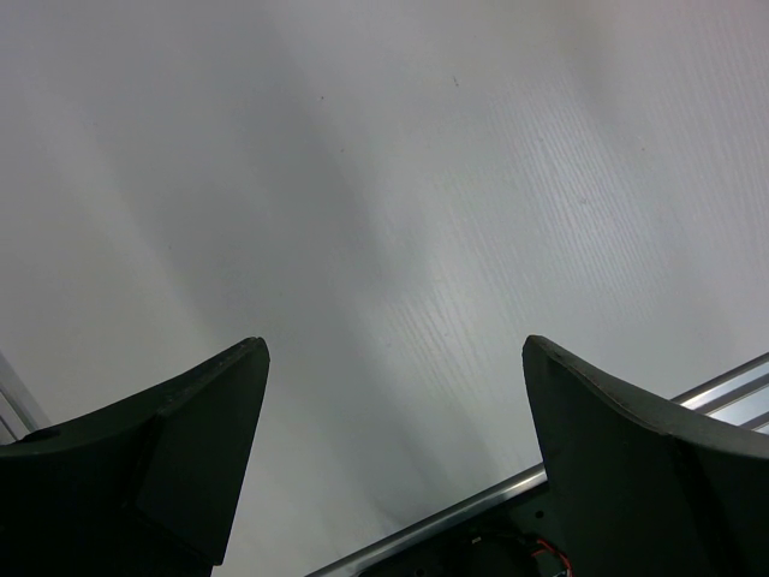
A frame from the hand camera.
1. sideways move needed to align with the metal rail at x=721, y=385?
It's 24.6 cm to the right.
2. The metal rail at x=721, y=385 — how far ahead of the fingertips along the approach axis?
That'd be 9.0 cm.
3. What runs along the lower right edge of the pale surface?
A shiny metal rail runs along that edge.
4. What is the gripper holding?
Nothing
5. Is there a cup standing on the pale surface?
No, there is no cup on the surface.
